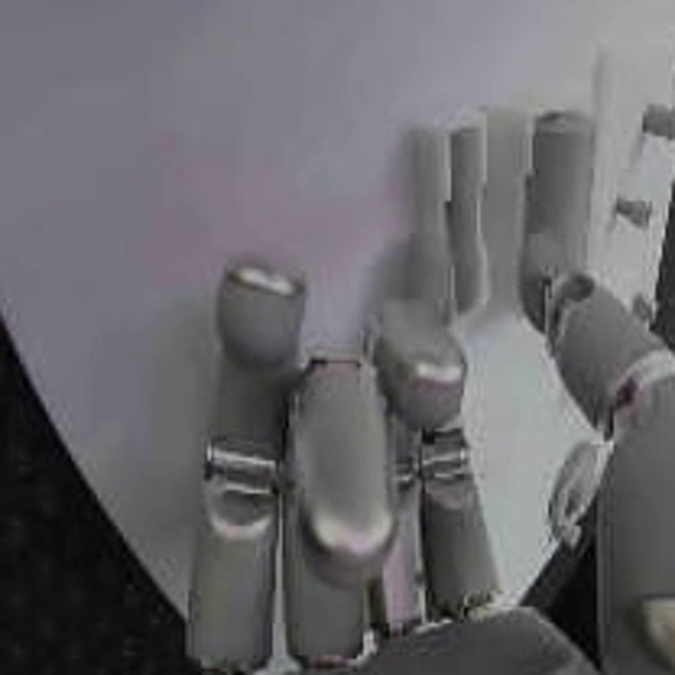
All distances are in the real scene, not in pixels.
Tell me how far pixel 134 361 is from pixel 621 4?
233 mm

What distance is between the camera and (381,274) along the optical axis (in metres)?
0.14

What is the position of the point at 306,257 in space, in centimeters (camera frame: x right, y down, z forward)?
(-0.9, -1.7, 12.2)

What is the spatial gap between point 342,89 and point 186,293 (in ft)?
0.19

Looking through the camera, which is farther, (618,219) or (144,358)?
(618,219)

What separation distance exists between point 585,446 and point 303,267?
270mm

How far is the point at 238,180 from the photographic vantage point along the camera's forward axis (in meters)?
0.10

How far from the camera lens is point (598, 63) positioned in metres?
0.16

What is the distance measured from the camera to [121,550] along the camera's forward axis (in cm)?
11.8

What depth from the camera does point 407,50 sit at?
117mm

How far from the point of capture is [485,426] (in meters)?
0.20

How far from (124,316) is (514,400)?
0.18m

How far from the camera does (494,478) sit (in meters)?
0.22

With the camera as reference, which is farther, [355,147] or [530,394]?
[530,394]

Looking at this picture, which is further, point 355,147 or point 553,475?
point 553,475

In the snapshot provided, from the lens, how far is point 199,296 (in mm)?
109

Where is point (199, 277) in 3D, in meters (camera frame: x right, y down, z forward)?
(-0.034, -0.011, 0.107)

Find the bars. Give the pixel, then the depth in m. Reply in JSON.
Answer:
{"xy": [546, 196], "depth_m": 0.133}
